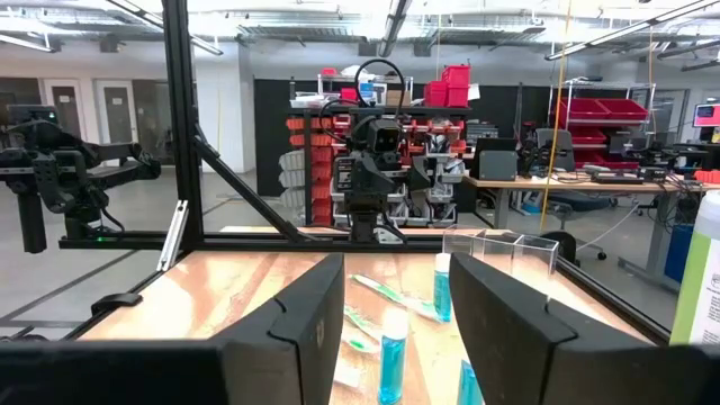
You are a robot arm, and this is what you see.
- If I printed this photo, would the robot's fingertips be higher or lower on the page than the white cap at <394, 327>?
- The robot's fingertips are higher in the photo.
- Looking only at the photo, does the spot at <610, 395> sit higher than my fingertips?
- No.
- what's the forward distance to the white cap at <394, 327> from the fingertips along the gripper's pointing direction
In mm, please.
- Close to 173mm.
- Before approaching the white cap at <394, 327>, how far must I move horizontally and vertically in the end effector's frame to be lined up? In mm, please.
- Shift 18mm right and 166mm down.
